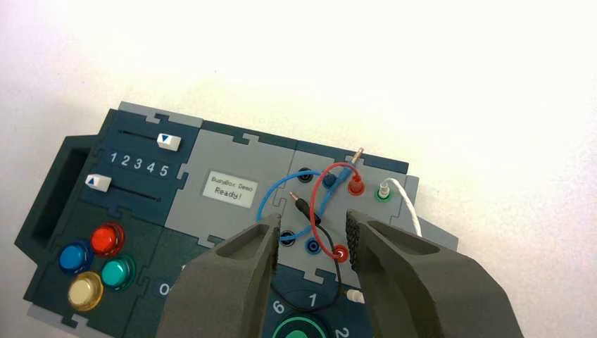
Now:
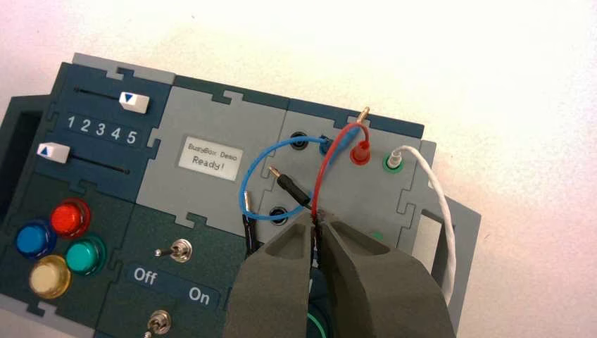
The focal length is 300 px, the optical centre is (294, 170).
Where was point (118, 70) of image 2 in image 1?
[156, 116]
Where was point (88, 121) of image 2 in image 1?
[128, 157]
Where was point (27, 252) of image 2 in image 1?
[67, 268]
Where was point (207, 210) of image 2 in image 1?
[225, 233]
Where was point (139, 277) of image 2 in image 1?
[164, 292]
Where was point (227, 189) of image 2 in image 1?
[243, 214]
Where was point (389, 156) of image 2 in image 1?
[379, 188]
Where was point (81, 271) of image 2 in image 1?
[113, 286]
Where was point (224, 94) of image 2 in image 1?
[243, 136]
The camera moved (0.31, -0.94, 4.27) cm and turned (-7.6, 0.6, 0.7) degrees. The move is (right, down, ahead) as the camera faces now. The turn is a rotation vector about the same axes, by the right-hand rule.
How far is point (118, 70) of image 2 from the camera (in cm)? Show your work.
Match in image 1: (156, 116)
Lens distortion: small
Corrected for the turn = (156, 116) rotated by (7.6, -0.6, -0.7) degrees = (147, 75)
Disparity in x = 147 - 118 = 29 px
Pixels from centre = 147 - 294 = -147 px
Depth = (focal length * move right - pixels from centre * move ahead) / disparity = (300 * 0.31 - (-147) * 4.27) / 29 = (93 - (-627.69)) / 29 = 720.69 / 29 = 24.9 cm
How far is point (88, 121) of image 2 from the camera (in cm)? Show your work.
Match in image 1: (128, 157)
Lens distortion: small
Corrected for the turn = (128, 157) rotated by (7.6, -0.6, -0.7) degrees = (121, 119)
Disparity in x = 121 - 88 = 33 px
Pixels from centre = 121 - 294 = -173 px
Depth = (focal length * move right - pixels from centre * move ahead) / disparity = (300 * 0.31 - (-173) * 4.27) / 33 = (93 - (-738.71)) / 33 = 831.71 / 33 = 25.2 cm
